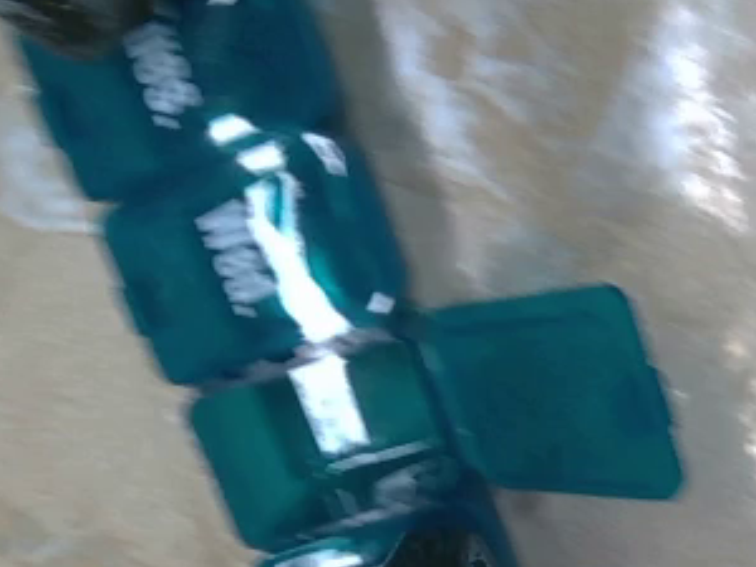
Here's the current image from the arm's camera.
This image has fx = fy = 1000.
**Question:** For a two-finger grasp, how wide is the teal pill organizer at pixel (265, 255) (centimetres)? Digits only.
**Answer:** 2.8

